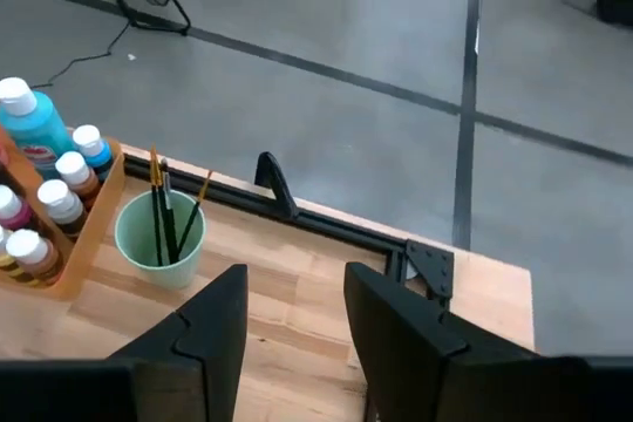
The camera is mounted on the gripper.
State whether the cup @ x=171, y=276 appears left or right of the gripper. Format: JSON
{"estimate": "left"}

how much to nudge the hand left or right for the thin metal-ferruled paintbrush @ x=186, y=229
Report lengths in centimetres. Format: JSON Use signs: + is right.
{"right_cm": -9.1}

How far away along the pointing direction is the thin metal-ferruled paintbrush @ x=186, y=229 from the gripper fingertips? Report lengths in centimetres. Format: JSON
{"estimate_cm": 25.1}

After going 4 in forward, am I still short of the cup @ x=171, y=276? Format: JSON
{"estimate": true}

